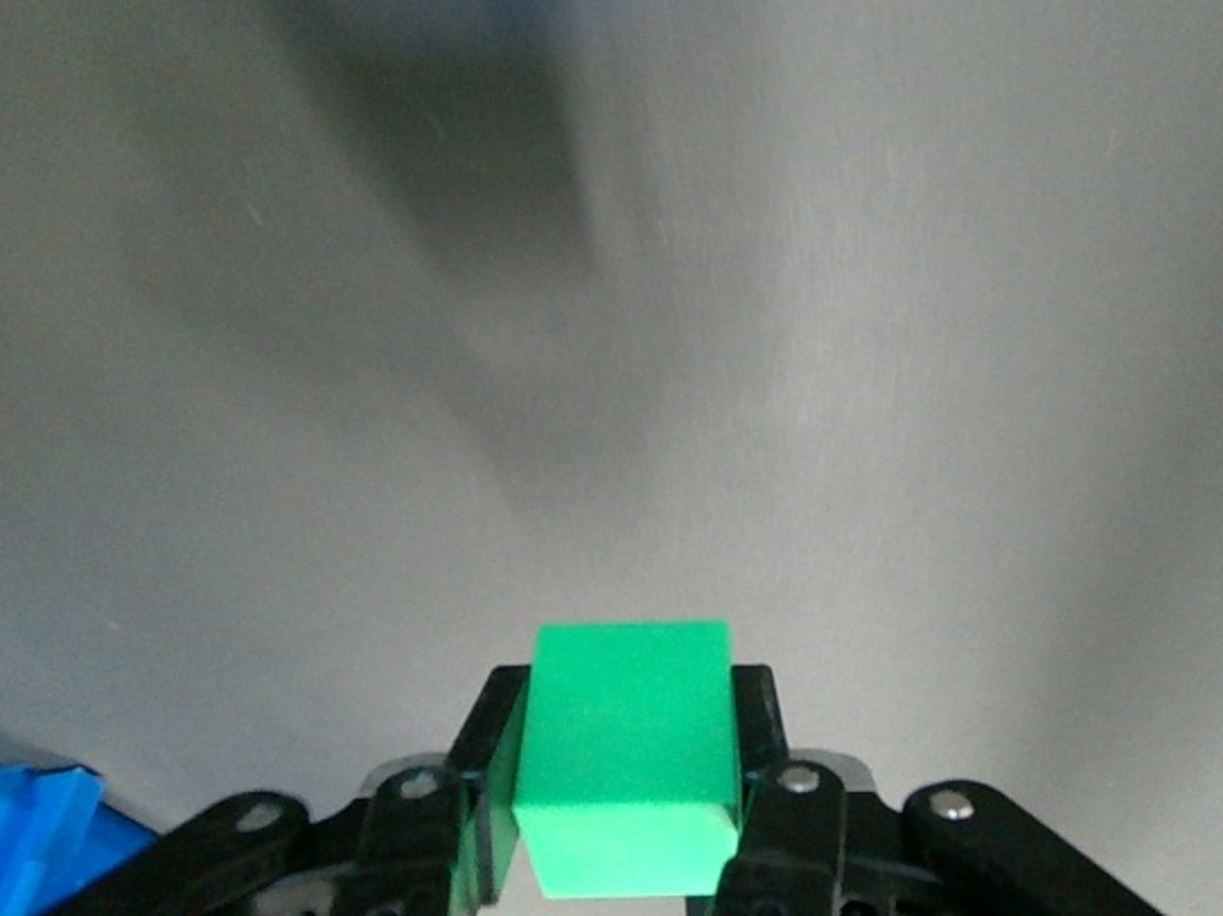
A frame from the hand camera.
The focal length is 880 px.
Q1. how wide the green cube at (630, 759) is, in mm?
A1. ~34 millimetres

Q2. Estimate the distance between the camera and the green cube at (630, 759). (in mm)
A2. ~132 millimetres

